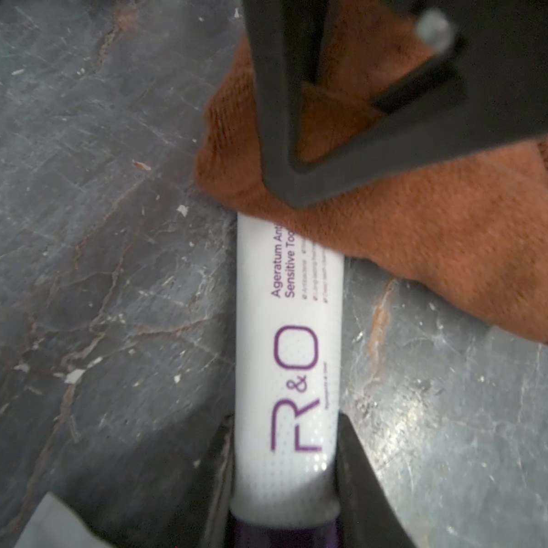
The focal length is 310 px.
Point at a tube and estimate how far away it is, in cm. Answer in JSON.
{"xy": [290, 272], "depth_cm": 9.1}
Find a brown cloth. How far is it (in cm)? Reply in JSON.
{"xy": [482, 225], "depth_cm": 8.8}
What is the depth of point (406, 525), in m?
0.096
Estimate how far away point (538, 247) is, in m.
0.089
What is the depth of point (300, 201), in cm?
9.3
